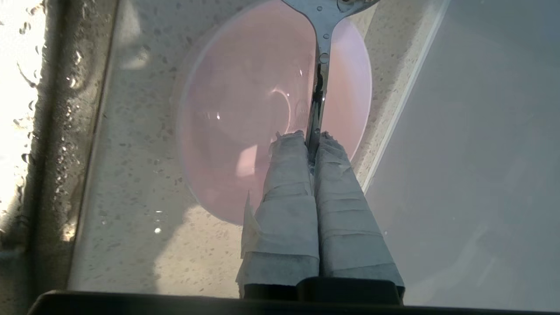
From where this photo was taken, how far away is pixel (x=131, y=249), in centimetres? About 17.8 centimetres from the camera.
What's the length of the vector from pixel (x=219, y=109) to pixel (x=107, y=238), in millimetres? approx 102 millimetres
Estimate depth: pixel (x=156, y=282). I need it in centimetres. Maybe 19.6 centimetres.
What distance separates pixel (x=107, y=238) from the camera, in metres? I'd estimate 0.168 metres.
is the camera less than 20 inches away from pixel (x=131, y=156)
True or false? True
